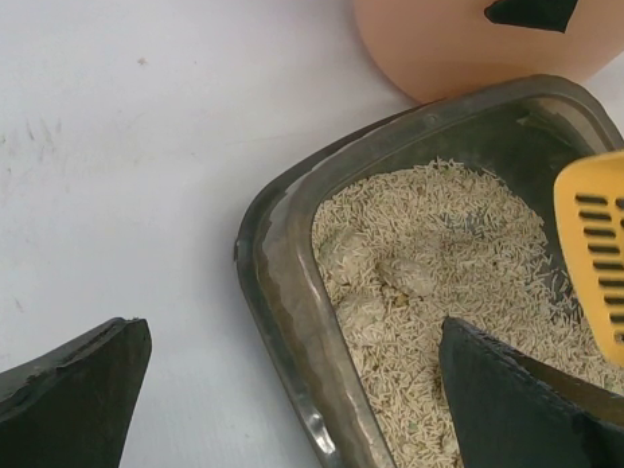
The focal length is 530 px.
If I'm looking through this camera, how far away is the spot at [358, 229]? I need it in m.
That's 0.374 m.
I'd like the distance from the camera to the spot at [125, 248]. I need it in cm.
Around 35.8 cm.
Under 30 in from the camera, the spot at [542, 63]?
Yep.
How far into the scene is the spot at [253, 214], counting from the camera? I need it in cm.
31.2 cm, roughly.
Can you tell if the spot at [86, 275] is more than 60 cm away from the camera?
Nope.
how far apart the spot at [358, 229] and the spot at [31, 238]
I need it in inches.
I'd say 8.8 in.
